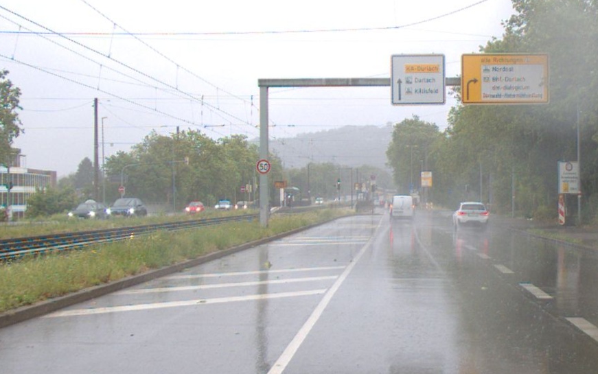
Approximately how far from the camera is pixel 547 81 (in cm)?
4505

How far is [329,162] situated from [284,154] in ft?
6.23

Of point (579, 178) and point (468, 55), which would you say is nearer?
point (468, 55)

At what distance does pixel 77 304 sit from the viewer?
622 inches

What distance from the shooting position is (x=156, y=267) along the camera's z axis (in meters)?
21.9

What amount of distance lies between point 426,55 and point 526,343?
12.1m

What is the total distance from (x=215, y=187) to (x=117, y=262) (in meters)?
28.3

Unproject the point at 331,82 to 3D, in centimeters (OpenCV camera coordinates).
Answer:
(137, -417, 4633)

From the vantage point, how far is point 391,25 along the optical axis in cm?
4563

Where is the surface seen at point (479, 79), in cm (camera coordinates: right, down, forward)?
(744, -423, 4543)

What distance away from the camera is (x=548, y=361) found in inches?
1775

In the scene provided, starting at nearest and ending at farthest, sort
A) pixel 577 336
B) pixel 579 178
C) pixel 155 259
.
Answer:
pixel 155 259
pixel 577 336
pixel 579 178

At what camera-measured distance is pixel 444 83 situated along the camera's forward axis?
149ft

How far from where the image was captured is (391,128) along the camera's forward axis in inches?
1809

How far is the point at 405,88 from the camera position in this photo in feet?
150

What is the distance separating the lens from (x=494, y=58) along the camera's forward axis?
1785 inches

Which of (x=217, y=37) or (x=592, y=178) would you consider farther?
(x=592, y=178)

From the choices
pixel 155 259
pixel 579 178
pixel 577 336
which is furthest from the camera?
pixel 579 178

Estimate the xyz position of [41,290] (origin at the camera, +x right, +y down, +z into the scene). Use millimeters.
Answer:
(-3417, 1329, 15413)

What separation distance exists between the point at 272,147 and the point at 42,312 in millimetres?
32315

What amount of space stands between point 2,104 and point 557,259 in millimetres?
44290

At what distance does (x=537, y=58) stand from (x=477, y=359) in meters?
12.2

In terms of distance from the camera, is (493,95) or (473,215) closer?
(493,95)
